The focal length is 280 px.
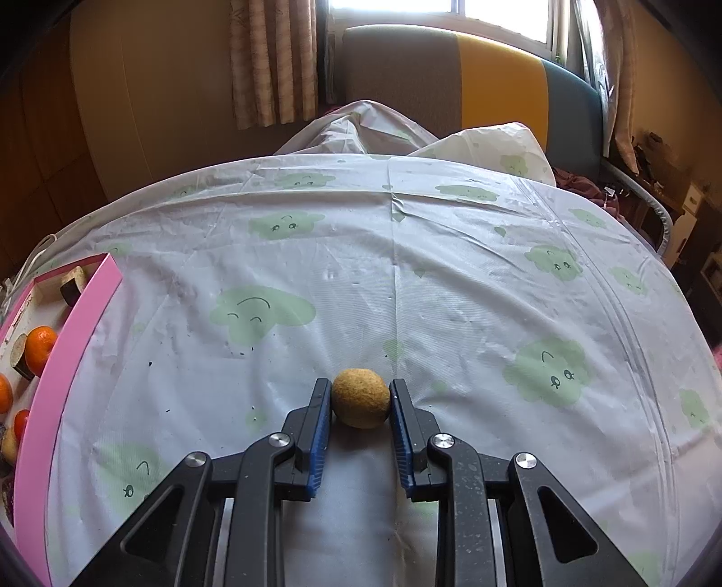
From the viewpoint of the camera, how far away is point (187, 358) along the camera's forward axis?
13.6 cm

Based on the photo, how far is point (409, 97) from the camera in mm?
670

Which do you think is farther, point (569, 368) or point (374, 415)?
point (569, 368)

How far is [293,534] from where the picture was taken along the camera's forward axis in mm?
81

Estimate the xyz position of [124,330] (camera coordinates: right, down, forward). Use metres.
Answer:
(-0.170, 0.011, 0.148)

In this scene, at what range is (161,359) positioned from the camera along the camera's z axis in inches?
5.31

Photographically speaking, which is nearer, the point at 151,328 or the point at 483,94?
the point at 151,328

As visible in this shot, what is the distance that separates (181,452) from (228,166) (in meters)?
0.348

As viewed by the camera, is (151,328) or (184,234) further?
(184,234)

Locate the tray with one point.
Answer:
(68,361)

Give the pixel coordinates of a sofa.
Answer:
(474, 86)

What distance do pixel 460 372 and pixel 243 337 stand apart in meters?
0.117

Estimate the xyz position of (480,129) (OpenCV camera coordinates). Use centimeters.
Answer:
(23.5, -35.7, 41.1)

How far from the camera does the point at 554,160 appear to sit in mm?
762

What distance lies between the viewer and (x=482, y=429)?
109 mm

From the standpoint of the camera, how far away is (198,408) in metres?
0.117

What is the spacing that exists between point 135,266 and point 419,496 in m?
0.279

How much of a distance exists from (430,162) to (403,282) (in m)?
0.245

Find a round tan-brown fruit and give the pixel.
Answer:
(361, 403)

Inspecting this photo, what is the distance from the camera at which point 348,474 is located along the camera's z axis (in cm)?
9.9
